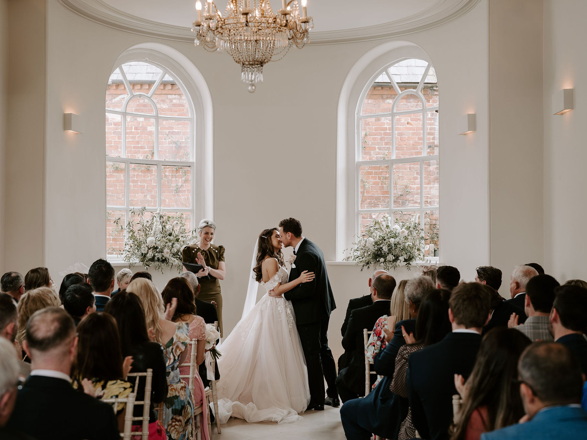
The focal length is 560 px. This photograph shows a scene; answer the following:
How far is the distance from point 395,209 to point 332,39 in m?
2.50

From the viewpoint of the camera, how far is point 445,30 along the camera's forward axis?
23.0 ft

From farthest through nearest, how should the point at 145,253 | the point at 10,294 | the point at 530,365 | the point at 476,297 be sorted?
the point at 145,253 → the point at 10,294 → the point at 476,297 → the point at 530,365

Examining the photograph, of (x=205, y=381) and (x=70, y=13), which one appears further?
(x=70, y=13)

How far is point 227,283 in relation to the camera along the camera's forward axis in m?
7.72

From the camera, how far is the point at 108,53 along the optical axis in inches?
280

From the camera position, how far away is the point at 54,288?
490 cm

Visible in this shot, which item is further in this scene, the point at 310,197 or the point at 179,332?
the point at 310,197

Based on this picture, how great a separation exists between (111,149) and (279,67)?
101 inches

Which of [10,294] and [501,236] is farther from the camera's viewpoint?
[501,236]

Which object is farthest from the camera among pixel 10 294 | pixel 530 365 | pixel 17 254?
pixel 17 254

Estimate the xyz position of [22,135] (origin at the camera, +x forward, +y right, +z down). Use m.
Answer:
(5.92, -2.88, -0.90)

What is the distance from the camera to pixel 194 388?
12.4 ft

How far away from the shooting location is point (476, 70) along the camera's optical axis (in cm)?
635

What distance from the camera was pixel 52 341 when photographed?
6.26ft

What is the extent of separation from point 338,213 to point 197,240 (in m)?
2.00

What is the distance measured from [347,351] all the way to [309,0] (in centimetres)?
433

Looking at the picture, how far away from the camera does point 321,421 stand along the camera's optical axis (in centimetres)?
480

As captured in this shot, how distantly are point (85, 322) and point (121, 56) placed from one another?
5990mm

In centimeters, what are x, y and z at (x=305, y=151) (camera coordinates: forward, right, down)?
(786, 17, -96)

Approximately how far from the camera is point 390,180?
8.02 metres

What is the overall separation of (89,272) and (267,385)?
74.2 inches

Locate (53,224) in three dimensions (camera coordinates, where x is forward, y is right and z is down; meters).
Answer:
(6.14, -2.64, 0.05)
